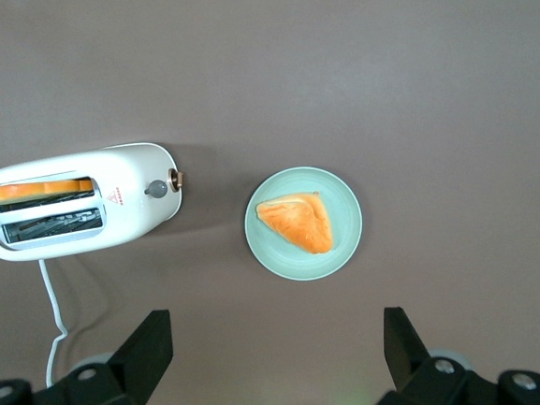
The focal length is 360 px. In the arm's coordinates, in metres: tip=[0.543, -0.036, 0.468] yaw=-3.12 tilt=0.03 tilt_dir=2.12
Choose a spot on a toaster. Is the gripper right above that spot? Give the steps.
Toaster: at (86, 203)
Spot straight below the gripper: (295, 171)
Offset right in the picture ≈ -0.270 m
Offset up in the picture ≈ -0.017 m
Picture right, in the arm's axes = (cos(yaw), sin(yaw)) = (cos(-3.12), sin(-3.12)) = (-1.000, -0.022)
Picture up, in the arm's axes = (-sin(yaw), cos(yaw)) = (0.022, -1.000)
Move = offset right · picture right + offset up · picture up = -0.270 · (-1.000, -0.022) + (-0.017) · (0.022, -1.000) = (0.270, 0.023) m
New position = tip + move = (0.543, -0.036) + (0.270, 0.023) = (0.813, -0.013) m
Distance to move = √(0.270² + 0.023²) = 0.271 m
Lined up (within 0.02 m)? 0.271 ≥ 0.02, so no
